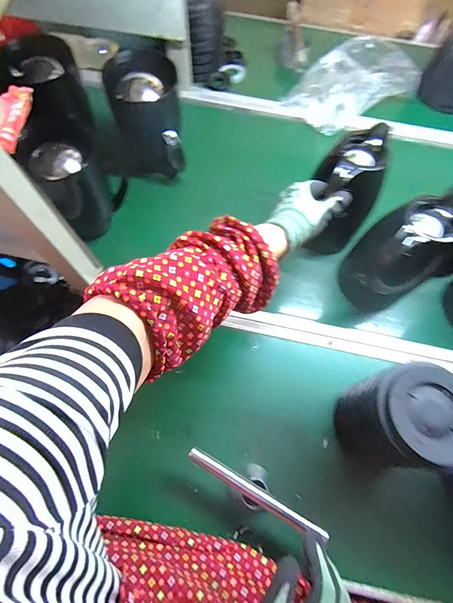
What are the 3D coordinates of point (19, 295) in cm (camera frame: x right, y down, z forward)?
(-36.3, -1.1, 55.8)

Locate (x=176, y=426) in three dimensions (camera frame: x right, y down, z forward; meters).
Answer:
(-0.081, 0.201, 0.512)

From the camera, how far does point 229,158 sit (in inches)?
33.22

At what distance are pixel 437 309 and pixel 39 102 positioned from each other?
78.4 centimetres

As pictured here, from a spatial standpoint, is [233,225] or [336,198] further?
[336,198]

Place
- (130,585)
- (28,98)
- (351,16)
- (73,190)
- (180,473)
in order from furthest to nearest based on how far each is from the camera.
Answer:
1. (351,16)
2. (73,190)
3. (180,473)
4. (130,585)
5. (28,98)

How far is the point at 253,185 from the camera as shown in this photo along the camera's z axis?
0.889 m

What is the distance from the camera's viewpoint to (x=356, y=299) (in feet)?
2.019

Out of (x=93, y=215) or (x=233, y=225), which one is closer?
(x=233, y=225)

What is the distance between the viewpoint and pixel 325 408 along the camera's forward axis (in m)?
0.524

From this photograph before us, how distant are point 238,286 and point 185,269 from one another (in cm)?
7.4

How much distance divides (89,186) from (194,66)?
0.452 m

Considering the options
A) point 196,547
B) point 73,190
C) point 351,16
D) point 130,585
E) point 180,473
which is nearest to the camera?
point 130,585

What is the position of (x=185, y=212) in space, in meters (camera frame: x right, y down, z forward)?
(-0.114, -0.247, 0.883)

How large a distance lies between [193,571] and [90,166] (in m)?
0.604

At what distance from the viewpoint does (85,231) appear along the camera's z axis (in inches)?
23.97

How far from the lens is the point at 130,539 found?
39.9 cm

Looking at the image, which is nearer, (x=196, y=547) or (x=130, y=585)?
(x=130, y=585)

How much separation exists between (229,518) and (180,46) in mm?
926

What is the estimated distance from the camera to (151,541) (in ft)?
1.321

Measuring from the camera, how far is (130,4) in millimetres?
664

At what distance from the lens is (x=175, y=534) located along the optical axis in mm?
412

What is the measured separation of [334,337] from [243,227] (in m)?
0.299
